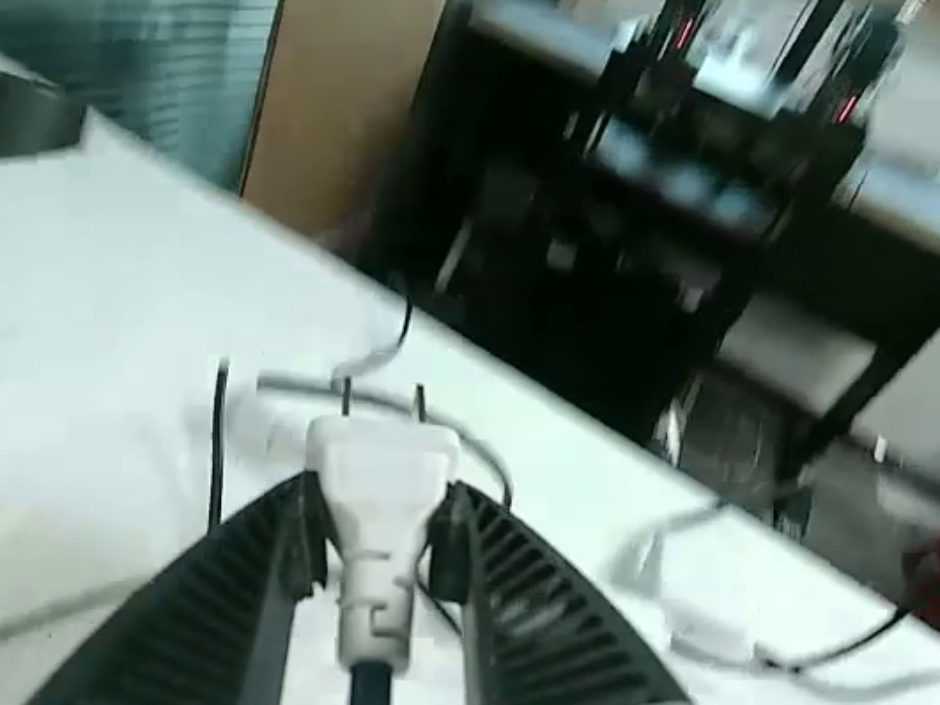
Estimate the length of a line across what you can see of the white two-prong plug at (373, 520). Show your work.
True span ≈ 4.1 cm
Edge pixels: (358, 662), (385, 419)
Span in the image = √((385 − 358)² + (662 − 419)²) = 244 px
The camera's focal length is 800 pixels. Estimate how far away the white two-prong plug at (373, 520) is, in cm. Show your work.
Depth = focal length × true span / span in the image = 800 × 4.1 / 244 = 13.4 cm
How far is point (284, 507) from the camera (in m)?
0.118
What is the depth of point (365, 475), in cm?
13.2
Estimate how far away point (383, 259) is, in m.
1.586
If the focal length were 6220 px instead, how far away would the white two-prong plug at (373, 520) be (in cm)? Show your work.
Depth = focal length × true span / span in the image = 6220 × 4.1 / 244 = 104.5 cm
